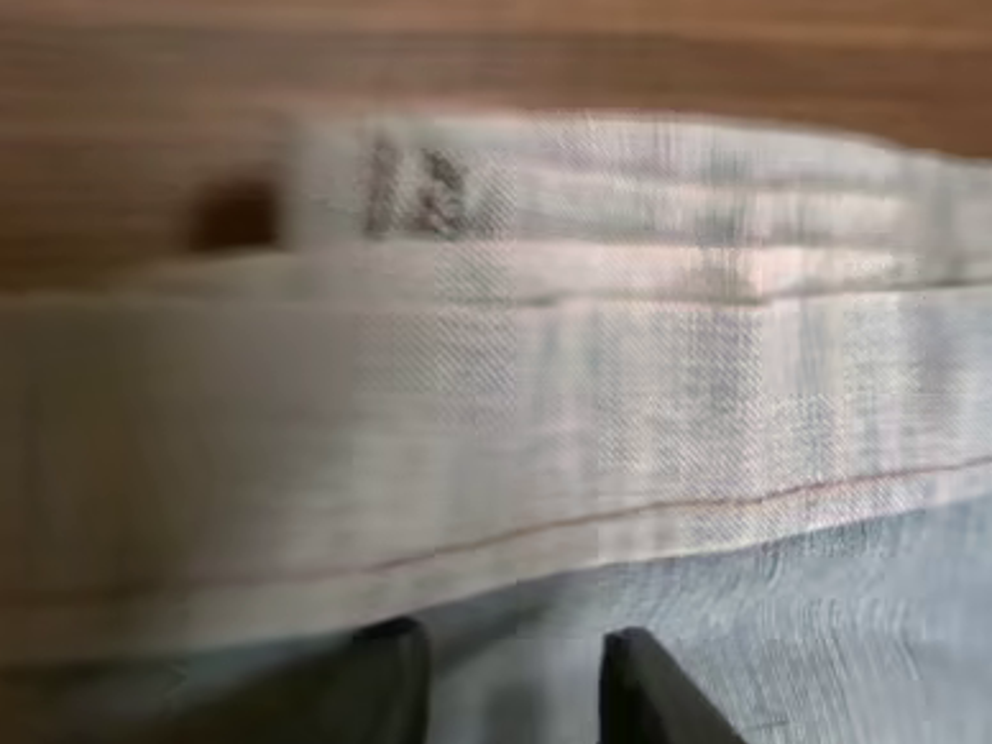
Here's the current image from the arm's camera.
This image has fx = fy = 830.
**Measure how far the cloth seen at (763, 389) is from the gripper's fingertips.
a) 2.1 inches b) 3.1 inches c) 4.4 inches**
b

